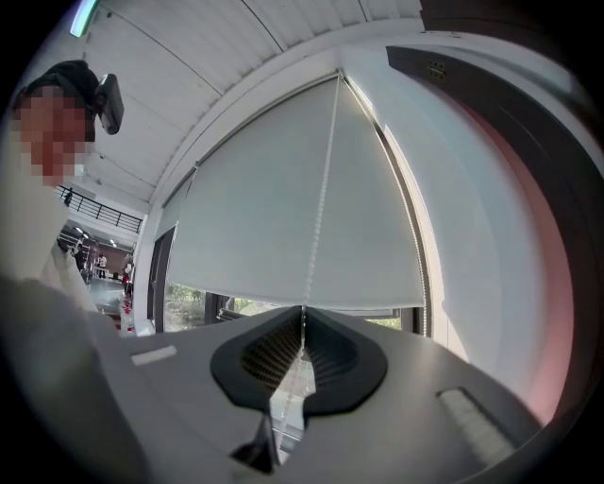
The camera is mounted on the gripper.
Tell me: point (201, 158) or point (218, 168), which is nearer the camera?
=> point (218, 168)
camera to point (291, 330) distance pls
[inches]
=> 3.5
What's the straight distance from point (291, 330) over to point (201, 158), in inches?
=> 74.0
